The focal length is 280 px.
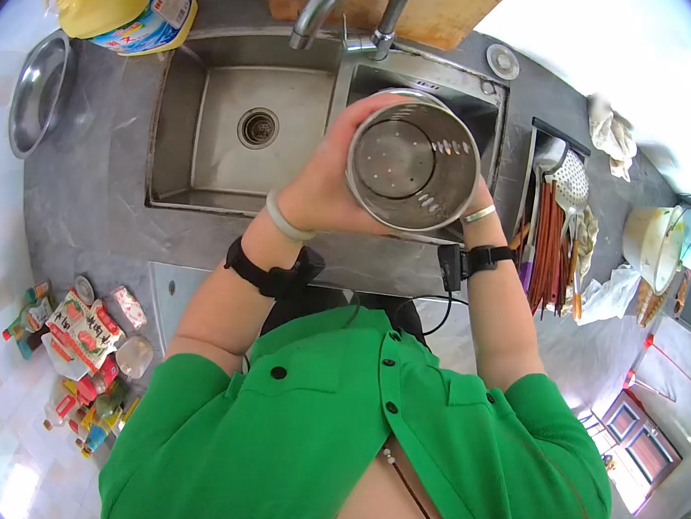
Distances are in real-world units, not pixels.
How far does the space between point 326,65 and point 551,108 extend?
1.870 ft

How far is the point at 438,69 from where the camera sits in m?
0.451

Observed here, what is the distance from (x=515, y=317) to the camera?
0.313 meters

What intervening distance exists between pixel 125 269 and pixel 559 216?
3.184ft

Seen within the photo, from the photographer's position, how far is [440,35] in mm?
375

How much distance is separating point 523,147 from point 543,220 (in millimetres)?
167

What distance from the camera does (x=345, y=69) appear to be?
440 millimetres

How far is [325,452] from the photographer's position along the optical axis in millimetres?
156

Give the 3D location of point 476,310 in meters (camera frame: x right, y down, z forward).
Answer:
(0.184, 0.071, 0.363)

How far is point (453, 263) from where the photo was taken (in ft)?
1.271

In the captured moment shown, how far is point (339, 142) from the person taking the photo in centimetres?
20.0

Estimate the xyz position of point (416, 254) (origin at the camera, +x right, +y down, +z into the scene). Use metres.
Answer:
(0.140, -0.010, 0.548)

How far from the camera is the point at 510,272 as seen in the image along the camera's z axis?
1.139ft

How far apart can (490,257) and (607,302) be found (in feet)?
2.518

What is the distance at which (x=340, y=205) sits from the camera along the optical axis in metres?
0.226

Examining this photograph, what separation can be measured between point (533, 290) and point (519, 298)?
0.236 m

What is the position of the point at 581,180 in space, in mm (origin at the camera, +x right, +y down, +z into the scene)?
(495, -171, 423)

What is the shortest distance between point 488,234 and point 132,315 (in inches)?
30.66
